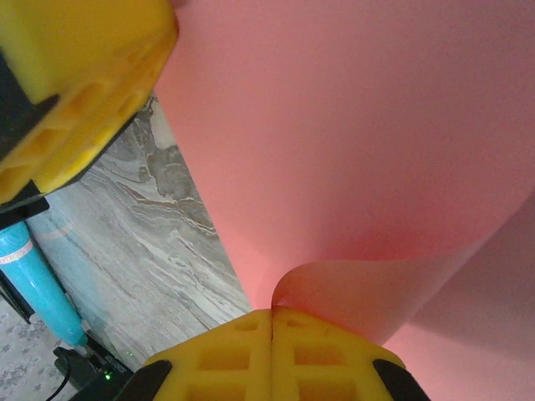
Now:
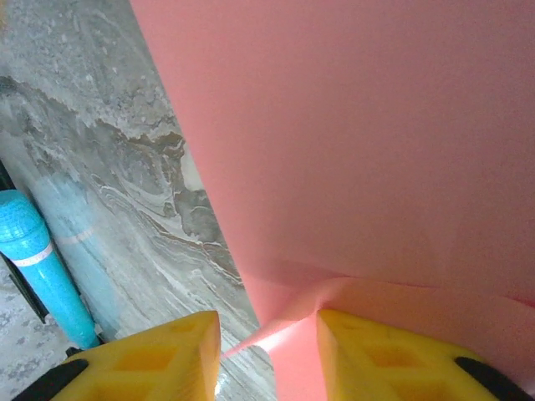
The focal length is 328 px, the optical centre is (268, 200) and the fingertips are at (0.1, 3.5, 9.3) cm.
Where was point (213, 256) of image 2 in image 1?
[187, 212]
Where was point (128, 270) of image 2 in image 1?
[110, 249]
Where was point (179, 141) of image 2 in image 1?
[148, 101]
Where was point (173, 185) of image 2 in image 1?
[145, 148]
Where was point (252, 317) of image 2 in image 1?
[228, 267]
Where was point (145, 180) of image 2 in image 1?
[119, 149]
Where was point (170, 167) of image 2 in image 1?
[142, 129]
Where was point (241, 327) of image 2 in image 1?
[219, 280]
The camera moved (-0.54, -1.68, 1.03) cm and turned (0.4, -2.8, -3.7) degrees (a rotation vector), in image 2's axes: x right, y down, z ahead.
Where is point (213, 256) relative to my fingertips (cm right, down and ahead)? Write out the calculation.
Match in image 1: (187, 212)
Lens distortion: small
Without the rotation = (187, 212) rotated by (-0.4, 2.8, 3.7) degrees = (203, 209)
Disparity in y = 209 - 256 = -47 px
Pixels from centre = 209 - 200 = 9 px
Depth = (focal length × move down - pixels from centre × move ahead) / disparity = (328 × (-1.68) - 9 × 1.03) / (-47) = (-551.04 - 9.27) / (-47) = -560.31 / (-47) = 11.9 cm
Right of the camera = (x - centre x) × depth / focal length = (213 - 268) × 11.9 / 328 = -2.0 cm
Down from the camera = (y - centre y) × depth / focal length = (256 - 200) × 11.9 / 328 = 2.0 cm
From the fingertips = (right, down, depth) - fingertips = (-2.0, 2.0, 11.9) - (0.1, 3.5, 9.3) = (-2.1, -1.5, 2.6) cm
Between the fingers? no
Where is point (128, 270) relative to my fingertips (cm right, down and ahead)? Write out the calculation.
Match in image 1: (110, 249)
Lens distortion: small
Without the rotation = (110, 249) rotated by (-0.4, 2.8, 3.7) degrees = (126, 241)
Disparity in y = 241 - 270 = -29 px
Pixels from centre = 241 - 200 = 41 px
Depth = (focal length × move down - pixels from centre × move ahead) / disparity = (328 × (-1.68) - 41 × 1.03) / (-29) = (-551.04 - 42.23) / (-29) = -593.27 / (-29) = 20.5 cm
Right of the camera = (x - centre x) × depth / focal length = (128 - 268) × 20.5 / 328 = -8.8 cm
Down from the camera = (y - centre y) × depth / focal length = (270 - 200) × 20.5 / 328 = 4.4 cm
From the fingertips = (right, down, depth) - fingertips = (-8.8, 4.4, 20.5) - (0.1, 3.5, 9.3) = (-8.9, 0.9, 11.2) cm
Between the fingers? no
